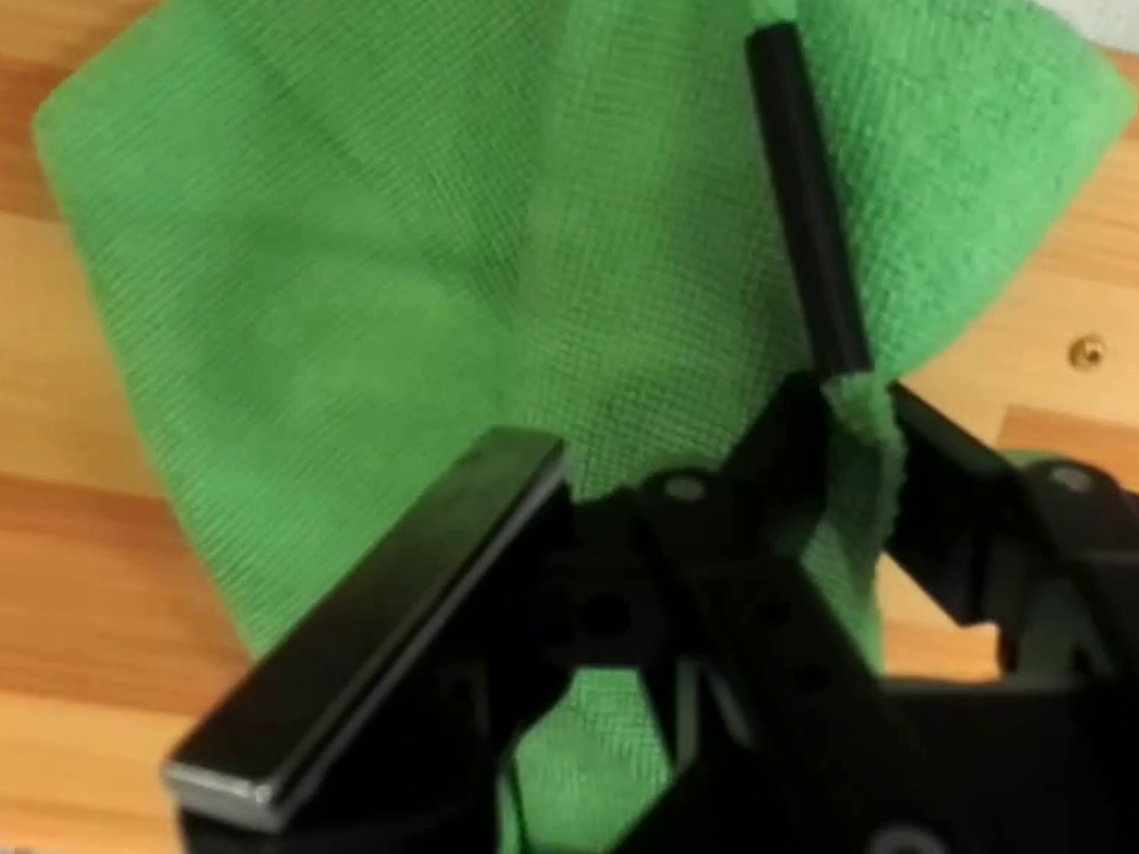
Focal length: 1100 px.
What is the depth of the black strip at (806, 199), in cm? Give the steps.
True size ≈ 5.1 cm
Edge pixels: (768, 27), (845, 374)
Size in the image = sqrt((845 - 768)^2 + (374 - 27)^2) = 355 px
Depth = focal length * true size / size in the image = 1100 * 5.1 / 355 = 15.8 cm
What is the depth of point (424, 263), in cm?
20.4
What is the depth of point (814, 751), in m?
0.077
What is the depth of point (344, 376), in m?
0.211
